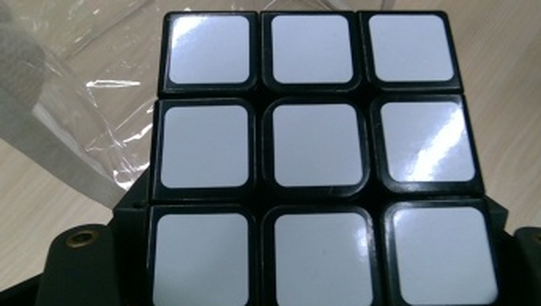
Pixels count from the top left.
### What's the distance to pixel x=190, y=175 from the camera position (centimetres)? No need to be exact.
6 cm

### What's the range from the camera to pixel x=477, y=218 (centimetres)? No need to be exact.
6 cm

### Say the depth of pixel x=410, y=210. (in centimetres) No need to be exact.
6 cm

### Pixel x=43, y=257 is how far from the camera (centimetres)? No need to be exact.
23 cm

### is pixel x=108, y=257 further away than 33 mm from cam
yep

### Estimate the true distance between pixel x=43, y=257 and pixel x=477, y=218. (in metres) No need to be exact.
0.27 m

